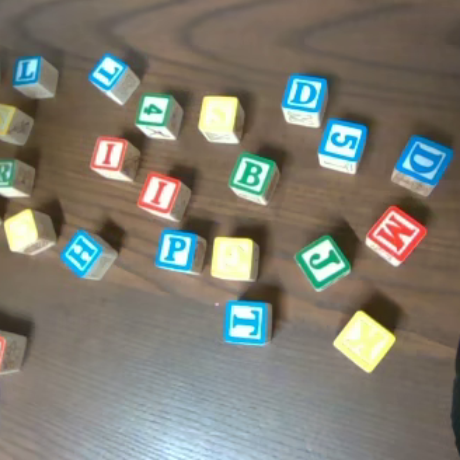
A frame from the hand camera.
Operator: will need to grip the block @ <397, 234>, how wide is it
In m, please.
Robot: Around 0.031 m across.
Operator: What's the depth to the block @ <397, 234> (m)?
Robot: Around 0.315 m.
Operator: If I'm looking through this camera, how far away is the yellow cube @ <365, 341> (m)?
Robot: Depth: 0.306 m.
